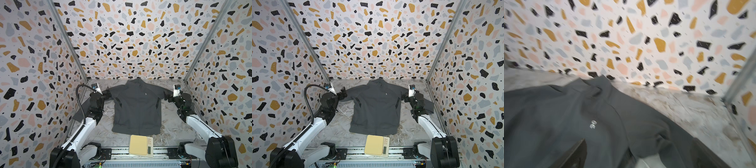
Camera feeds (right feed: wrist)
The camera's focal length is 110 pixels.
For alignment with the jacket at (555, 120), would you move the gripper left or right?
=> left
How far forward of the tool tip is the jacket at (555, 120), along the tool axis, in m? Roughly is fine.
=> around 0.20m
